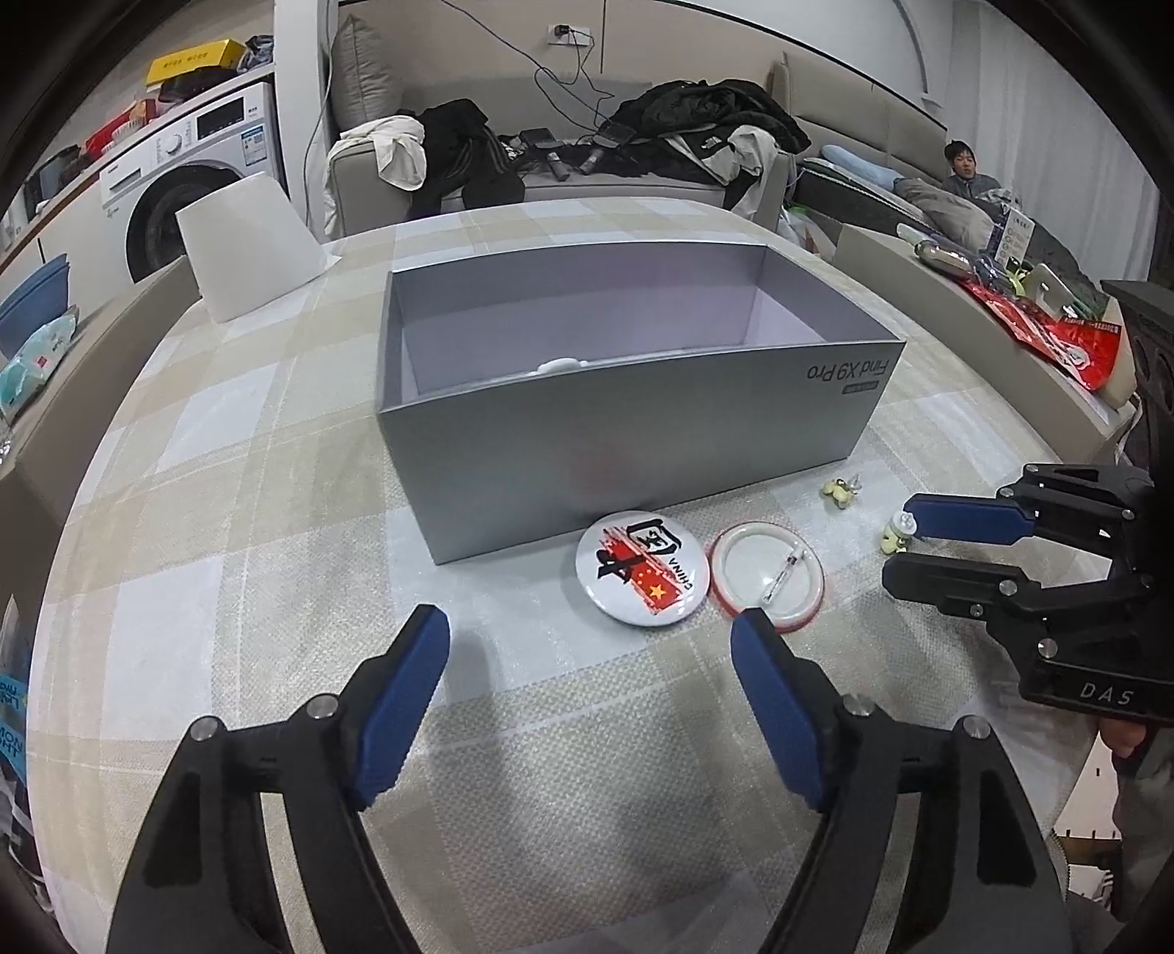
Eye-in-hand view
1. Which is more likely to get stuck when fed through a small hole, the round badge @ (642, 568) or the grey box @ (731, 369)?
the grey box
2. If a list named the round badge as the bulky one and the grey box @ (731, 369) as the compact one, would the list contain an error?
yes
